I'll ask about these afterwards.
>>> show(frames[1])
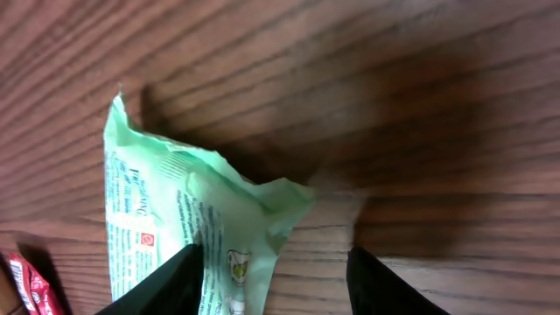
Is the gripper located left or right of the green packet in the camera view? right
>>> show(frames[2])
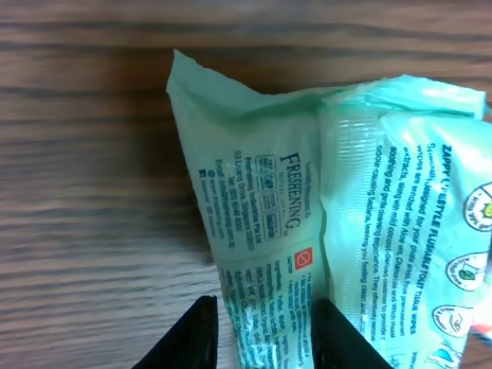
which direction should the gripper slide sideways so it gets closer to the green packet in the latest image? right
